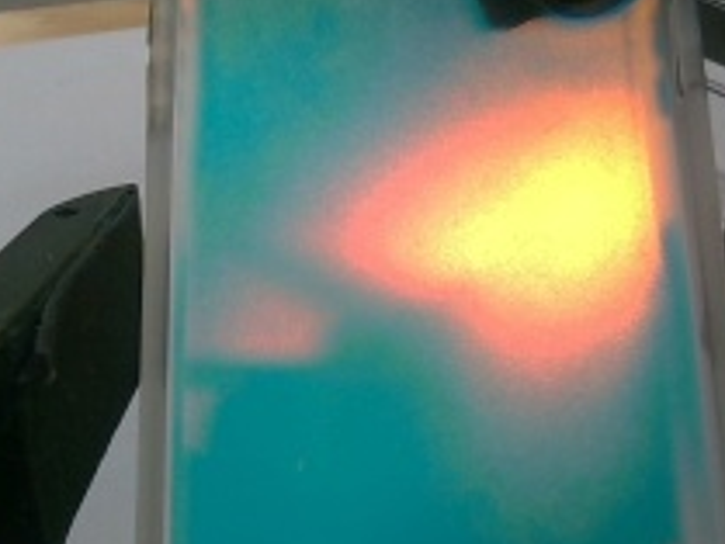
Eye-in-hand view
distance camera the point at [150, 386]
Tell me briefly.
Approximately 8.6 centimetres.
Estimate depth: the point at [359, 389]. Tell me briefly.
Around 8.7 centimetres.
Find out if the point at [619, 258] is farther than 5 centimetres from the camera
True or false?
true
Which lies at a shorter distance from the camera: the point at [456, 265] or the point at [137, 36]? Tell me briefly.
Closer: the point at [456, 265]
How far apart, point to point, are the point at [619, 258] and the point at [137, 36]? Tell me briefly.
That's roughly 36.7 centimetres.
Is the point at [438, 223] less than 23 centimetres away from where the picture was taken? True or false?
true
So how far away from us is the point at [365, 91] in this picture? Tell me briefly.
The depth is 9.6 centimetres.
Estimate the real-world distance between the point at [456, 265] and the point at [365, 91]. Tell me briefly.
roughly 2.6 centimetres
